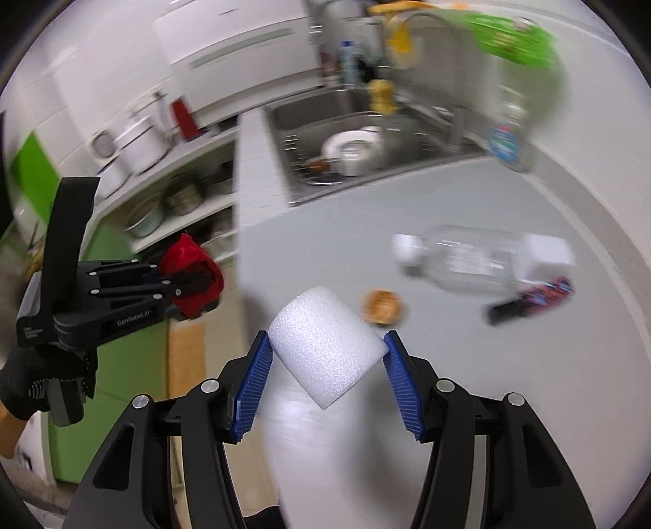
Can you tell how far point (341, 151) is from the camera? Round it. 44 centimetres.
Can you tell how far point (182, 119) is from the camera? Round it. 87 centimetres.
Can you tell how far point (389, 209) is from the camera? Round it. 33 centimetres.
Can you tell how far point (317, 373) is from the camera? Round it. 10 centimetres.
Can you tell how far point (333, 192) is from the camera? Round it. 37 centimetres.
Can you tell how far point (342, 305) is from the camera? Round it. 12 centimetres.
